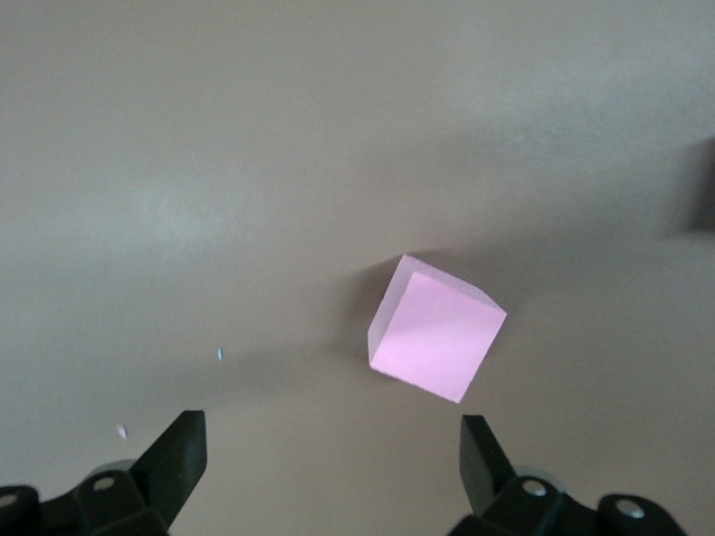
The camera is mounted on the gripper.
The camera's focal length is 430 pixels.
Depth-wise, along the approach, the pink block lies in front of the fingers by 8.1 centimetres.
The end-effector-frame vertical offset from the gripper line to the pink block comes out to 2.5 centimetres up.
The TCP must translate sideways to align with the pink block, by 5.2 centimetres right.
